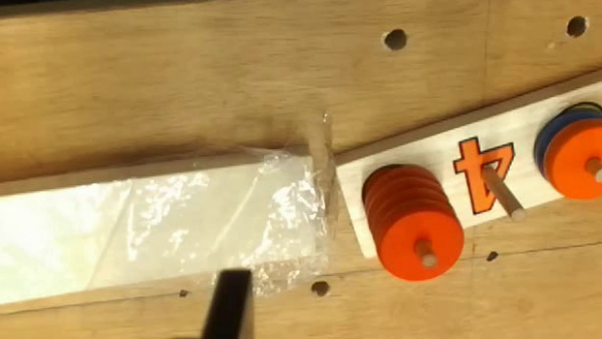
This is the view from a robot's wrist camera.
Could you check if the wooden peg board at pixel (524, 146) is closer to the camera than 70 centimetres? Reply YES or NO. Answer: YES
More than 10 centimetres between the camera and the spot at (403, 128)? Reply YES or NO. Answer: YES
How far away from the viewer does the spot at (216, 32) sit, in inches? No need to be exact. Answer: Maybe 12 inches.
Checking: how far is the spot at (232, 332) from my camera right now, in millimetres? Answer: Somewhere near 127 millimetres.
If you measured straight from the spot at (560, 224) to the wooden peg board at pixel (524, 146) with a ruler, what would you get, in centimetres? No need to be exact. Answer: ~6 centimetres
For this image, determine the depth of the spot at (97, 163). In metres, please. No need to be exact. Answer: Estimated at 0.32 metres.
